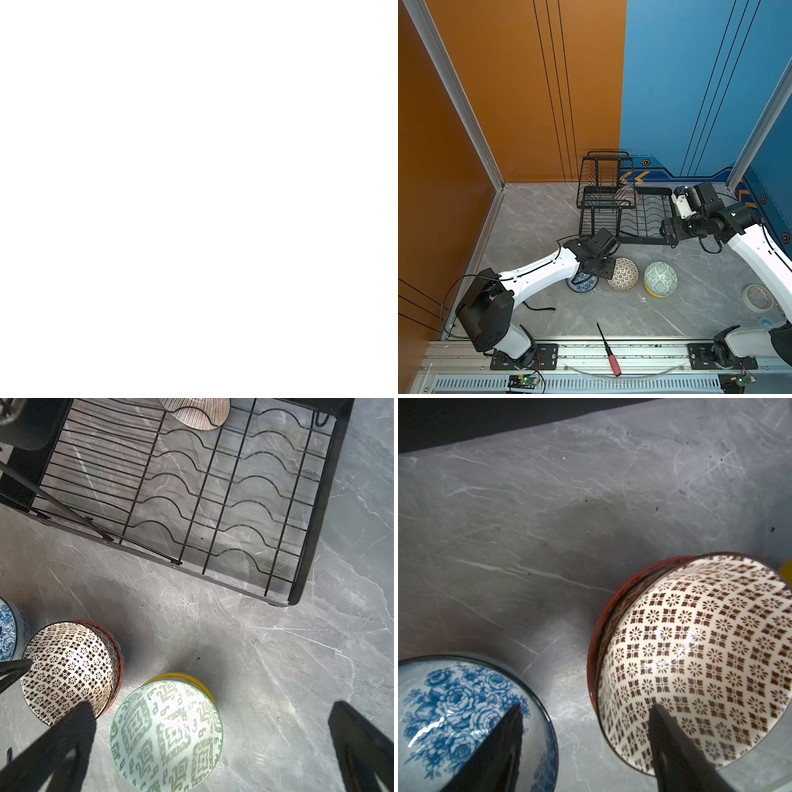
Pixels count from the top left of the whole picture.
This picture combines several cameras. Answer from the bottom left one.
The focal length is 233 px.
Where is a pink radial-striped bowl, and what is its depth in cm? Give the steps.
Position in the image: (194, 406)
Edge pixels: (162, 405), (230, 405)
Size in pixels = 230 - 162 = 68 px
Actual size ~ 10.3 cm
Distance from the camera = focal length * actual size / size in pixels = 233 * 10.3 / 68 = 35.3 cm
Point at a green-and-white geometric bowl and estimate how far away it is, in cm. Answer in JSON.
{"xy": [165, 734], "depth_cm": 28.3}
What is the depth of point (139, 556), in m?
0.327
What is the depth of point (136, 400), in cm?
38.0
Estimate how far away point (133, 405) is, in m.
0.379
